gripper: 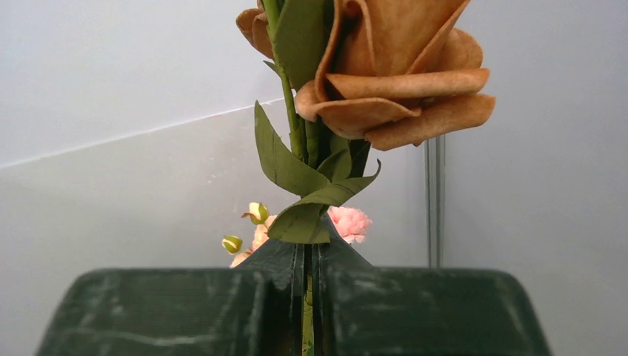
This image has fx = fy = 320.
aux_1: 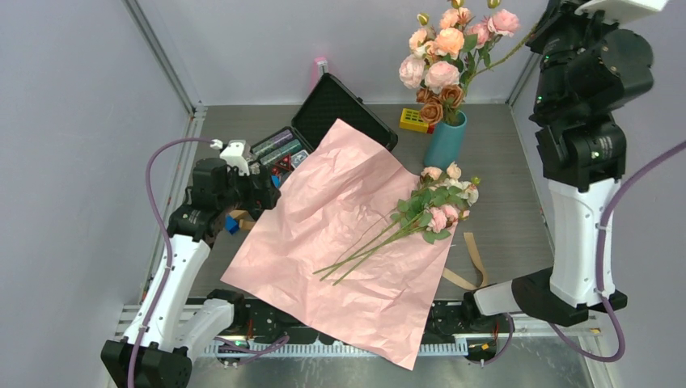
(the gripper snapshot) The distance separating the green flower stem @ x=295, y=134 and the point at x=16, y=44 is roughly 612 mm.
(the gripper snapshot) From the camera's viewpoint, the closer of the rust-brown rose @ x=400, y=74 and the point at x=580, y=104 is the rust-brown rose @ x=400, y=74.
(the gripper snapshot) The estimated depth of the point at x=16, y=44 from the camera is 478 mm.
